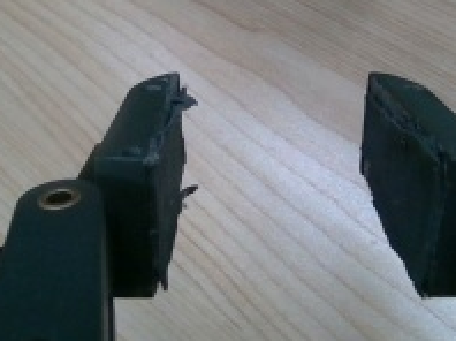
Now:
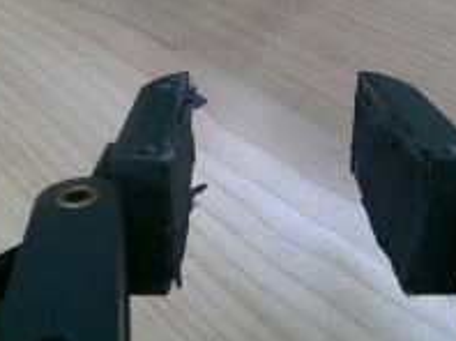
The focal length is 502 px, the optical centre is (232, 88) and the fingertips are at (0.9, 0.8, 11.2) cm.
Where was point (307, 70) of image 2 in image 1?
[402, 58]
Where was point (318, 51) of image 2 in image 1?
[414, 38]
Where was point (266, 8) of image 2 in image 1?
out of view
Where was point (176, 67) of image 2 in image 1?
[252, 51]
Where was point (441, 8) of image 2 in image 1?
out of view
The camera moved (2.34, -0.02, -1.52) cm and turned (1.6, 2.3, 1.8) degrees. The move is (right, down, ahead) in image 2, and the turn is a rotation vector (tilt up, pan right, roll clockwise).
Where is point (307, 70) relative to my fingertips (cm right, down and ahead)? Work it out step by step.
Match in image 1: (402, 58)
Lens distortion: small
Corrected for the turn = (402, 58) rotated by (-1.6, -2.3, -1.8) degrees = (379, 67)
Disparity in x = 379 - 307 = 72 px
Pixels from centre = 379 - 232 = 147 px
Depth = (focal length * move right - pixels from centre * move ahead) / disparity = (502 * 2.34 - 147 * (-1.52)) / 72 = (1174.68 - (-223.44)) / 72 = 1398.12 / 72 = 19.4 cm
Right of the camera = (x - centre x) * depth / focal length = (307 - 232) * 19.4 / 502 = 2.9 cm
Down from the camera = (y - centre y) * depth / focal length = (70 - 88) * 19.4 / 502 = -0.7 cm
Offset = (right, down, depth) - fingertips = (2.9, -0.7, 19.4) - (0.9, 0.8, 11.2) = (2.0, -1.5, 8.2) cm
Between the fingers? no
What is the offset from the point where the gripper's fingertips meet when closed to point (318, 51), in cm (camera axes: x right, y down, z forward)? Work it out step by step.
Match in image 1: (414, 38)
Lens distortion: small
Corrected for the turn = (414, 38) rotated by (-1.6, -2.3, -1.8) degrees = (390, 47)
Disparity in x = 390 - 318 = 72 px
Pixels from centre = 390 - 232 = 158 px
Depth = (focal length * move right - pixels from centre * move ahead) / disparity = (502 * 2.34 - 158 * (-1.52)) / 72 = (1174.68 - (-240.16)) / 72 = 1414.84 / 72 = 19.7 cm
Right of the camera = (x - centre x) * depth / focal length = (318 - 232) * 19.7 / 502 = 3.4 cm
Down from the camera = (y - centre y) * depth / focal length = (51 - 88) * 19.7 / 502 = -1.5 cm
Offset = (right, down, depth) - fingertips = (3.4, -1.5, 19.7) - (0.9, 0.8, 11.2) = (2.5, -2.3, 8.5) cm
Between the fingers? no
